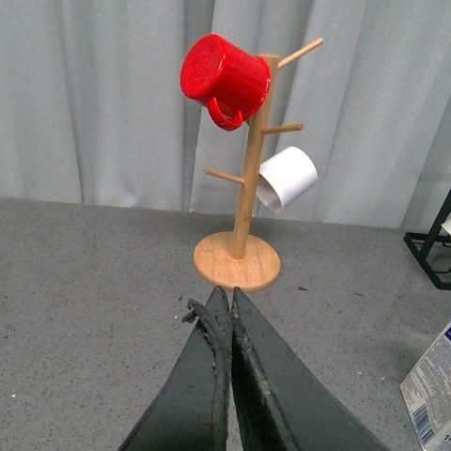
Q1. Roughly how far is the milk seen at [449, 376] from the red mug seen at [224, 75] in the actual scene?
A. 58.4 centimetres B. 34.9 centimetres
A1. B.

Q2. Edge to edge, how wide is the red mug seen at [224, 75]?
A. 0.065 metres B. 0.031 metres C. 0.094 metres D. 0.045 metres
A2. C.

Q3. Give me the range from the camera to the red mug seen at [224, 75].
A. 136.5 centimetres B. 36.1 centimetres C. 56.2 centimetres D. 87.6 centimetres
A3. B.

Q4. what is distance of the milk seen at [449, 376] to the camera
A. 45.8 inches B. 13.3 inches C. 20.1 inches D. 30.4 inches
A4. B.

